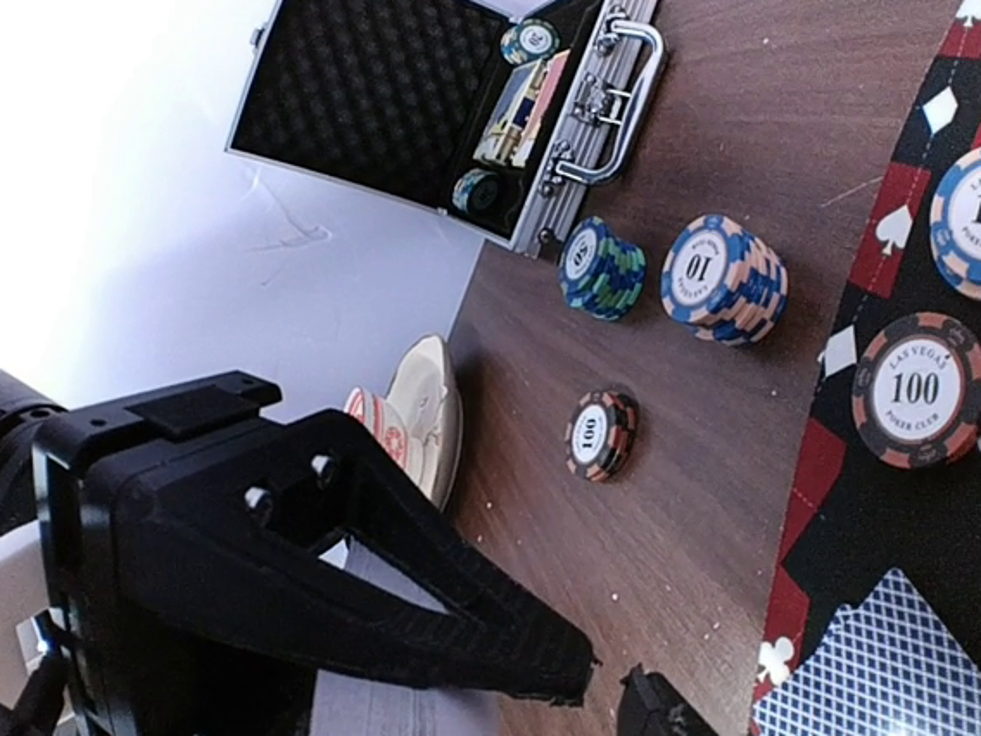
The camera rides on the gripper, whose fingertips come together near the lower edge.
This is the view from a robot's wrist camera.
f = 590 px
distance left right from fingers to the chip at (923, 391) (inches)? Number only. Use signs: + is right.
+4.2
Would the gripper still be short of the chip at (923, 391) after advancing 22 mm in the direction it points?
yep
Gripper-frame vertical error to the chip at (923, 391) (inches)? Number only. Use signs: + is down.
-1.6
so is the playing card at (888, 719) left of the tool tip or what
nope
